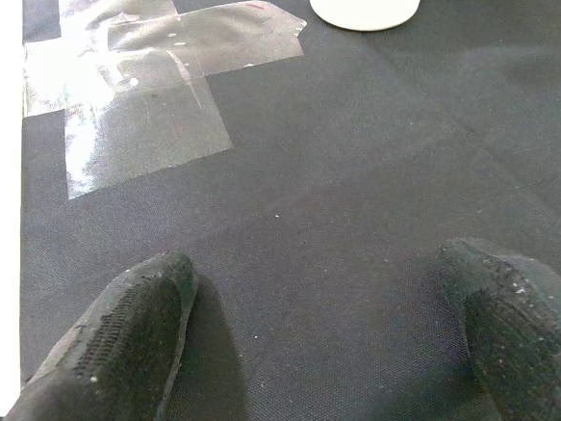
Not the pixel distance, the real one: how far is pixel (x=165, y=58) from pixel (x=420, y=260)?
14.3 cm
Please tell me the depth of pixel (x=187, y=21) as seen from the camera.
19.6 cm
What distance separates pixel (x=263, y=147) from the camera?
13.9 cm
